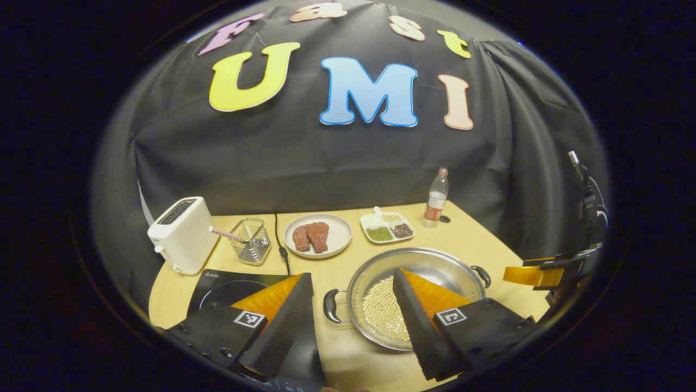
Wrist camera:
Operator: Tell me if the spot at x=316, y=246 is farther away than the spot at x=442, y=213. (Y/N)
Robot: N
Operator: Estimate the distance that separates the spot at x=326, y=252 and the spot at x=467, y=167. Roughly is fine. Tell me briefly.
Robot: Straight line: 803 millimeters.
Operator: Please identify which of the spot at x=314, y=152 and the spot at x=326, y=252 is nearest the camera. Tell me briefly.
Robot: Looks like the spot at x=326, y=252.
